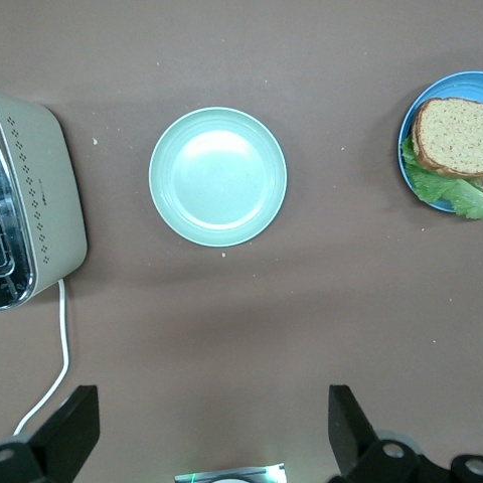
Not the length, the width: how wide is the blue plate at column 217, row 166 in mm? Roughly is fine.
198 mm

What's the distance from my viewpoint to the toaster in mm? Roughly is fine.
411 mm

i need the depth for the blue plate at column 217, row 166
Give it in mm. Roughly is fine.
576 mm

